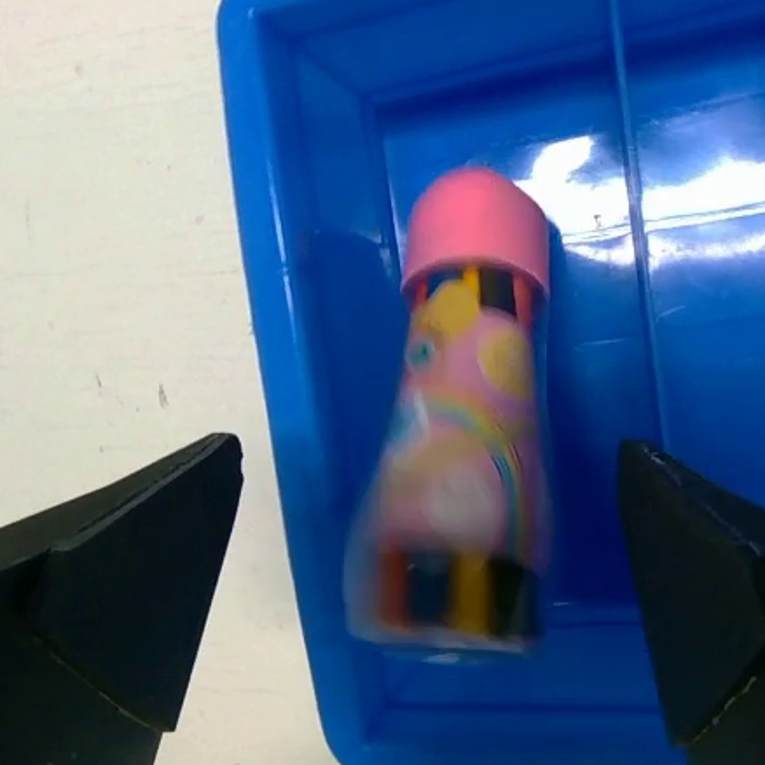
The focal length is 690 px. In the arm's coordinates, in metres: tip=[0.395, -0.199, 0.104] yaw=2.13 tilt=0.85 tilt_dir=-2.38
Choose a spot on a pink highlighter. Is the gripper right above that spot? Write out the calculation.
Pink highlighter: at (453, 559)
Going straight down, the gripper lands at: (493, 409)
Offset right in the picture: about 0.007 m (measured parallel to the ground, though from here the point appears left of the landing spot)
Offset up in the picture: about -0.023 m
Picture right, in the arm's axes = (cos(yaw), sin(yaw)) = (cos(2.13), sin(2.13)) = (-0.531, 0.848)
Picture up, in the arm's axes = (-sin(yaw), cos(yaw)) = (-0.848, -0.531)
Move = offset right * picture right + offset up * picture up = 0.007 * (-0.531, 0.848) + (-0.023) * (-0.848, -0.531) = (0.016, 0.018) m
New position = tip + move = (0.395, -0.199) + (0.016, 0.018) = (0.411, -0.181) m
Length of the move = sqrt(0.016^2 + 0.018^2) = 0.024 m
Lined up (within 0.02 m)? 0.024 >= 0.02, so no
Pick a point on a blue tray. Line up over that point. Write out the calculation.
Blue tray: at (764, 142)
Going straight down, the gripper lands at: (493, 409)
Offset right in the picture: about 0.084 m
Offset up in the picture: about 0.083 m
Picture right, in the arm's axes = (cos(yaw), sin(yaw)) = (cos(2.13), sin(2.13)) = (-0.531, 0.848)
Picture up, in the arm's axes = (-sin(yaw), cos(yaw)) = (-0.848, -0.531)
Move = offset right * picture right + offset up * picture up = 0.084 * (-0.531, 0.848) + 0.083 * (-0.848, -0.531) = (-0.115, 0.027) m
New position = tip + move = (0.395, -0.199) + (-0.115, 0.027) = (0.280, -0.172) m
Length of the move = sqrt((-0.115)^2 + 0.027^2) = 0.118 m
Lined up before moving (within 0.02 m)? 0.118 >= 0.02, so no
